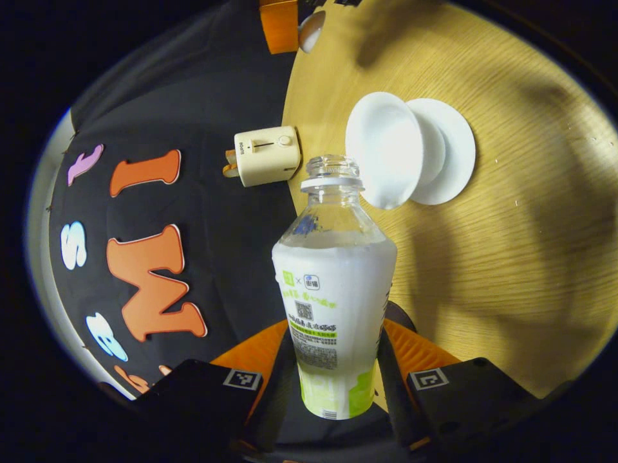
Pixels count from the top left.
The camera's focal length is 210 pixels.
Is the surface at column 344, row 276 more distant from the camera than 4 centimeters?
yes
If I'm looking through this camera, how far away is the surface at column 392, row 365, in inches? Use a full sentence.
From the lens, the surface at column 392, row 365 is about 2.9 inches away.
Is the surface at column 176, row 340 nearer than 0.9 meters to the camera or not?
yes
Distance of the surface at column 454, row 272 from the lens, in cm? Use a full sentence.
In this image, the depth of the surface at column 454, row 272 is roughly 12.8 centimeters.
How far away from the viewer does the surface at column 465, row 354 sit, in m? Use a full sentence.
In camera coordinates, the surface at column 465, row 354 has a depth of 0.111 meters.
